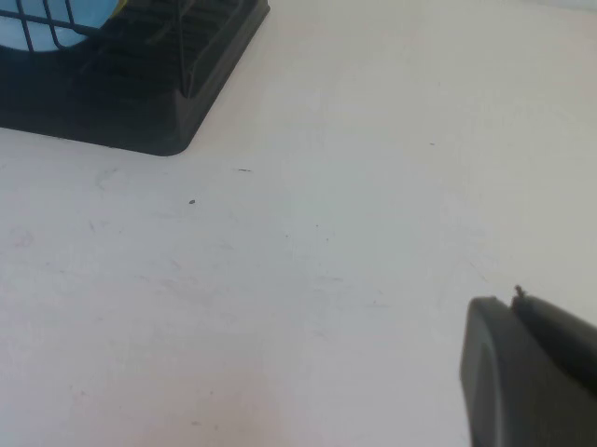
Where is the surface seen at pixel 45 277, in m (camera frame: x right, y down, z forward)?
(-0.124, 0.024, 0.286)

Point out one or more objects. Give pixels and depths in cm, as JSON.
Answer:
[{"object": "white table", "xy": [354, 186], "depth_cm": 36.7}]

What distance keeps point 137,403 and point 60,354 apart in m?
0.045

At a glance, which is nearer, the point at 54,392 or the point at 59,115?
the point at 54,392

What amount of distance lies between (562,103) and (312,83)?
0.698ft

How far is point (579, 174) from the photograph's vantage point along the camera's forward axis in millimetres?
398

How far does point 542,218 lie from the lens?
35.6cm

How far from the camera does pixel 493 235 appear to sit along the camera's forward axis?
340mm

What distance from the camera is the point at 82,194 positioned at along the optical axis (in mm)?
339

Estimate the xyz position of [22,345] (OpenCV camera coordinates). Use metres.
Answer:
(-0.120, 0.052, 0.254)

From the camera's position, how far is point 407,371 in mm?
260

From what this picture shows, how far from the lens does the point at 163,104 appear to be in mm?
361

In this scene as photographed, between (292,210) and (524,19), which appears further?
(524,19)

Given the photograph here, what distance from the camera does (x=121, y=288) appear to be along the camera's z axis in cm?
28.5

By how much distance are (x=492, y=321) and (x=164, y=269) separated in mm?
221

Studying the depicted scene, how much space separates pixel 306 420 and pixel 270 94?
0.291 meters

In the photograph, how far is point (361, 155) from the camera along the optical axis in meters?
0.396

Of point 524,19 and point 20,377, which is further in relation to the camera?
point 524,19
